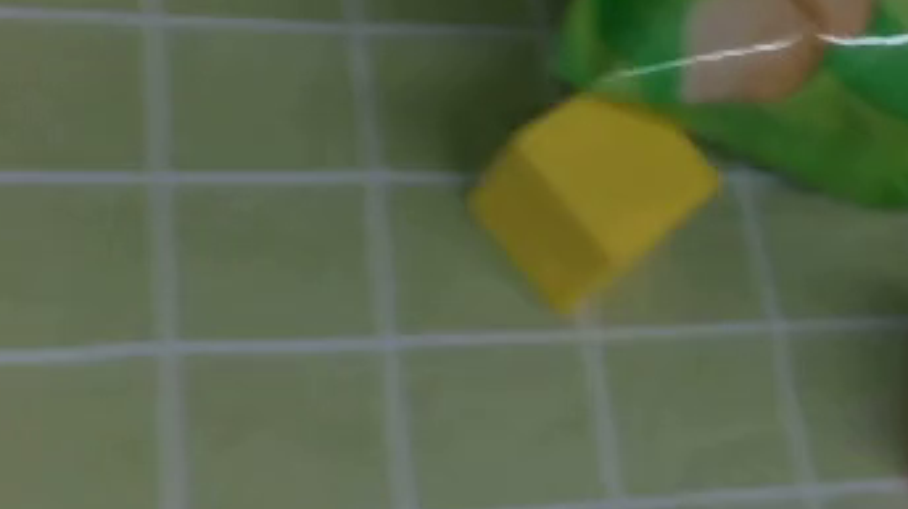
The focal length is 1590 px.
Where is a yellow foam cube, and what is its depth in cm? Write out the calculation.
Position in the image: (597, 180)
Edges: (511, 254), (665, 121)
Span in the image = √((665 − 511)² + (254 − 121)²) = 203 px
True span ≈ 4.7 cm
Depth = focal length × true span ÷ span in the image = 1590 × 4.7 ÷ 203 = 36.8 cm
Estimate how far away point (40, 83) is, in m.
0.354
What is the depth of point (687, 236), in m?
0.392
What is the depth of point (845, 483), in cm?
37.6
